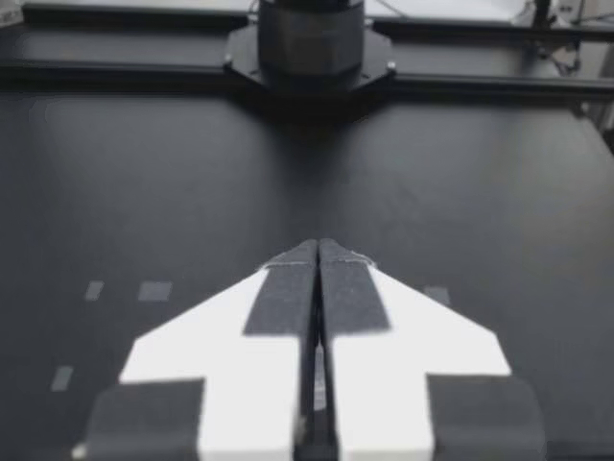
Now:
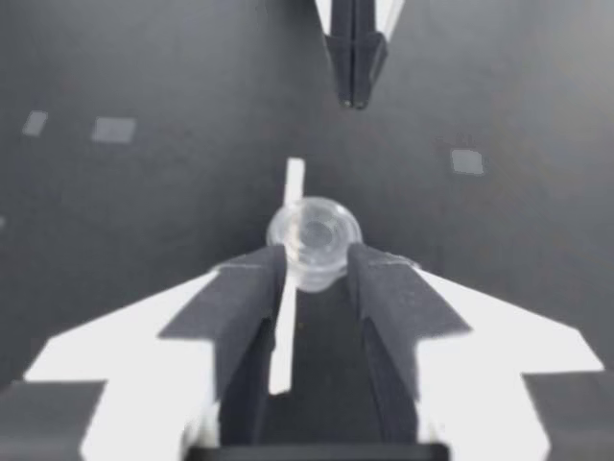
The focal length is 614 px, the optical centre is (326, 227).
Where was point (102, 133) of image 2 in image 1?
[145, 295]
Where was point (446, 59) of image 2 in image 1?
[415, 215]
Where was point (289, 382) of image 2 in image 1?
out of view
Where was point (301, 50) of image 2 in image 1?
[299, 217]
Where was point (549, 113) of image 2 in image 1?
[501, 252]
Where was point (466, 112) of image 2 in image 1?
[434, 256]
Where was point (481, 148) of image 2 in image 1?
[447, 284]
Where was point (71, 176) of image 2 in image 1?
[123, 329]
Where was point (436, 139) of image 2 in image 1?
[411, 280]
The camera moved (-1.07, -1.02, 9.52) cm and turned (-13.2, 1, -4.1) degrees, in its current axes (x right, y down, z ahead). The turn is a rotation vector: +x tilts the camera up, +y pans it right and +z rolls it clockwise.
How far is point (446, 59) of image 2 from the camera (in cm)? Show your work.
Same point in image 1: (415, 215)
Lens distortion: small
Corrected for the turn = (415, 215) rotated by (13.2, -1, 4.1) degrees = (412, 77)
Parallax in x = 412 - 446 = -34 px
Pixels from centre = 412 - 326 = 86 px
Depth = (focal length * move right - pixels from centre * move ahead) / parallax = (614 * (-1.07) - 86 * 9.52) / (-34) = (-656.98 - 818.72) / (-34) = -1475.7 / (-34) = 43.4 cm
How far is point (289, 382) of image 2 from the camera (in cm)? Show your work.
Same point in image 1: out of view, so can't triangulate
Depth ≈ 28.5 cm
